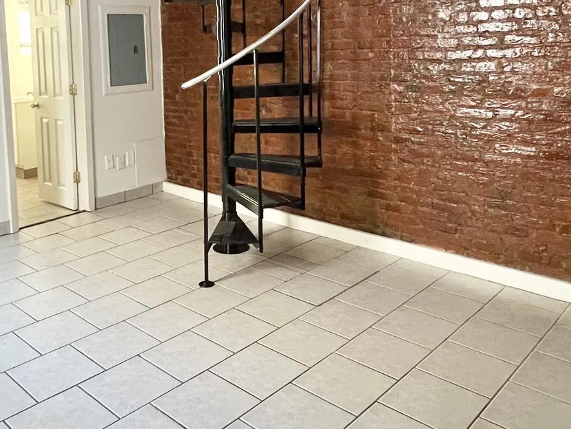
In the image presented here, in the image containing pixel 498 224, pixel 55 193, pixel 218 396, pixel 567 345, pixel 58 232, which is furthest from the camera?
pixel 55 193

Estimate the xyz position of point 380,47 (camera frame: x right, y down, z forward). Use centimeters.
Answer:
(62, -116, 352)

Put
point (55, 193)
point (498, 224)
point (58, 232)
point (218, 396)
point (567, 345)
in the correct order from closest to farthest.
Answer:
point (218, 396)
point (567, 345)
point (498, 224)
point (58, 232)
point (55, 193)

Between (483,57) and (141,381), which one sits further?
(483,57)

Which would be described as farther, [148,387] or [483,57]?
[483,57]

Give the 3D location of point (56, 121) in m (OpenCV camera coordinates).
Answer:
(-2.22, -0.90, 4.71)

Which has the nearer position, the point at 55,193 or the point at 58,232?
the point at 58,232

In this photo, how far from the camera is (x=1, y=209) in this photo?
4066 mm

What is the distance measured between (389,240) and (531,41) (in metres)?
1.59

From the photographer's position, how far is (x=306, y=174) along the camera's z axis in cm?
398

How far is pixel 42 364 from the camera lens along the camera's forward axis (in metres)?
2.53

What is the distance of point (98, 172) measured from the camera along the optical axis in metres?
4.75

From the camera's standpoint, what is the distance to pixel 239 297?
326 cm

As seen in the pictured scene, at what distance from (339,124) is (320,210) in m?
0.70

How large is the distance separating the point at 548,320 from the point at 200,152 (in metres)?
3.06

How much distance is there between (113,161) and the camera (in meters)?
4.85

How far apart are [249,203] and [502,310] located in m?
1.54

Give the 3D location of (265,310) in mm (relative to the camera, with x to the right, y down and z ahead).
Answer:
(-148, 488, 3132)

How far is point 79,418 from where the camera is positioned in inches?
87.3

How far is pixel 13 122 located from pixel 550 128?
3.85 m

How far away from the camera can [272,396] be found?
2425 millimetres

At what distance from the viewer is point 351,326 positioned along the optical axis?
2.99 metres

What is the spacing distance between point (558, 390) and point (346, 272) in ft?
4.39
